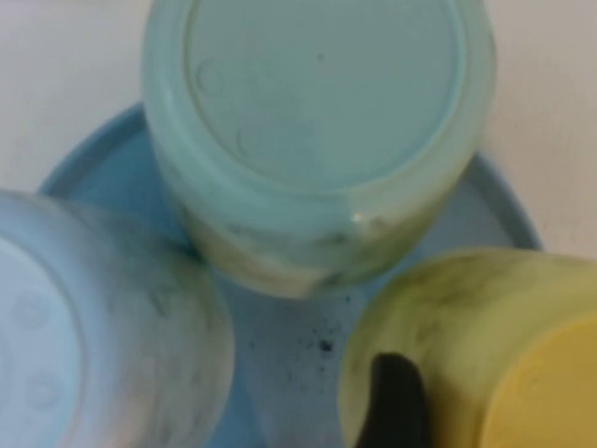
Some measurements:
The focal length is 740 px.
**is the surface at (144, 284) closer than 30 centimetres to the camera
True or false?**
true

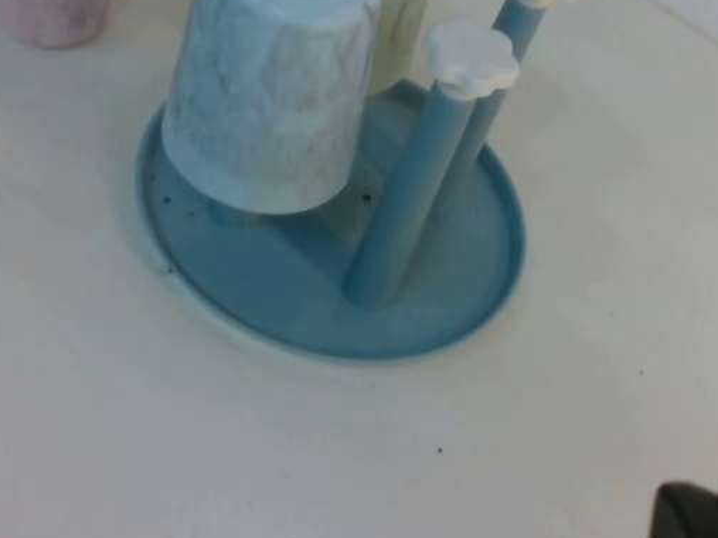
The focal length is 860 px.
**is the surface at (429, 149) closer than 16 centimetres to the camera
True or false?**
false

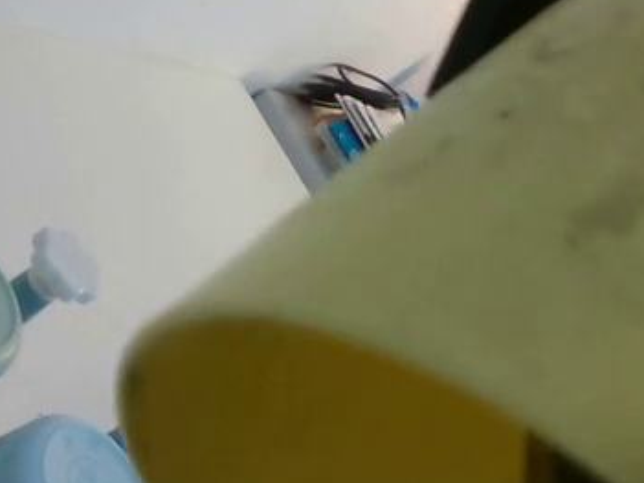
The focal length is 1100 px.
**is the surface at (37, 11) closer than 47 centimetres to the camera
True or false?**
false

